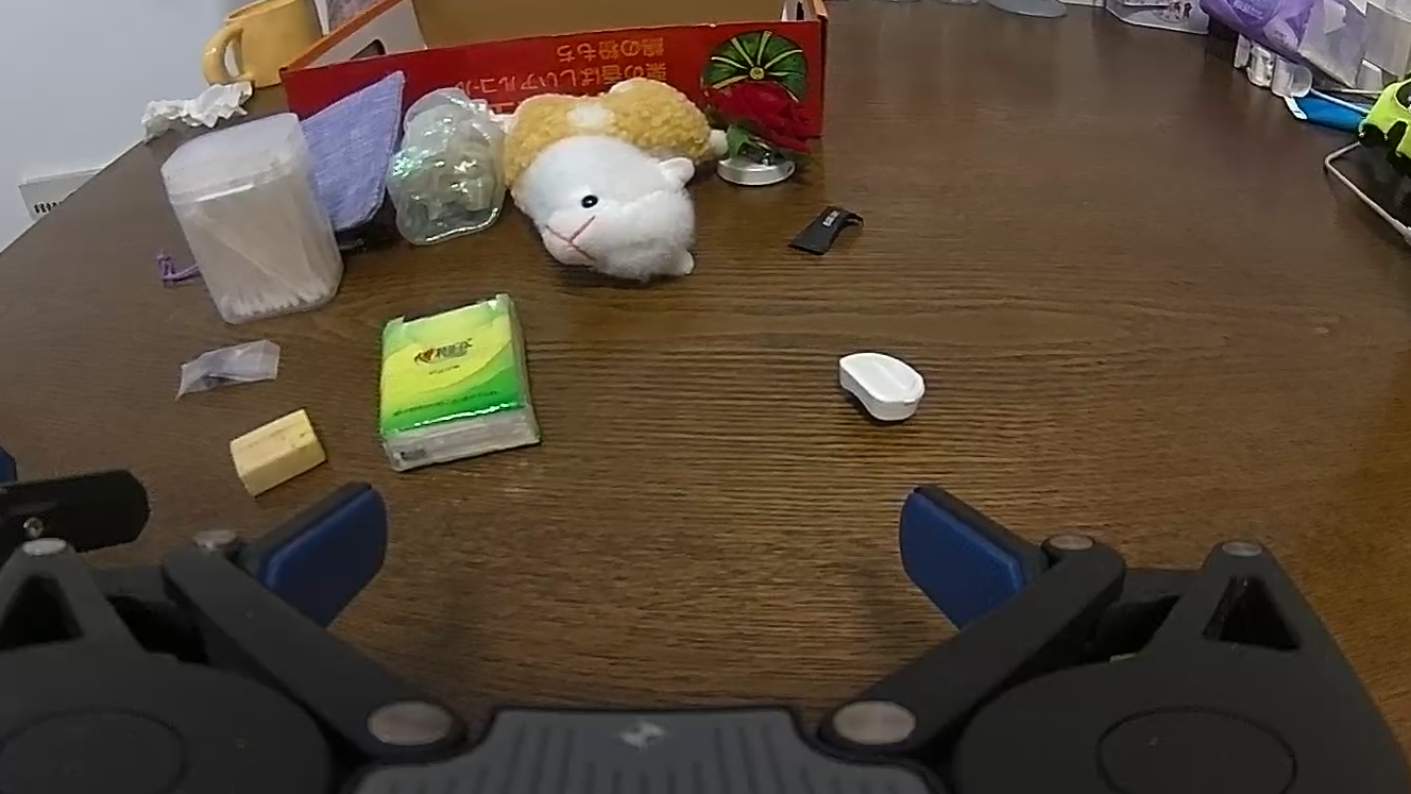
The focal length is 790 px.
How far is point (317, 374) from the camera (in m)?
0.300
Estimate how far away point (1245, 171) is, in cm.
37.3
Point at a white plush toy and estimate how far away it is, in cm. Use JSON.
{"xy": [605, 206], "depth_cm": 30.5}
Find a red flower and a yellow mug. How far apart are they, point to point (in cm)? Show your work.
Red flower: at (759, 105), depth ~ 36.8 cm
Yellow mug: at (274, 29), depth ~ 66.3 cm
Difference in the image plane ~ 44.0 cm
Depth difference = 66.3 - 36.8 = 29.5 cm
Straight-line distance = sqrt(difference in the image plane**2 + depth difference**2) = sqrt(44.0**2 + 29.5**2) = 53.0 cm
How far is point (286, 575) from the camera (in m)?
0.093
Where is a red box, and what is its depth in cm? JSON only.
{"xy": [759, 0], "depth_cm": 60.1}
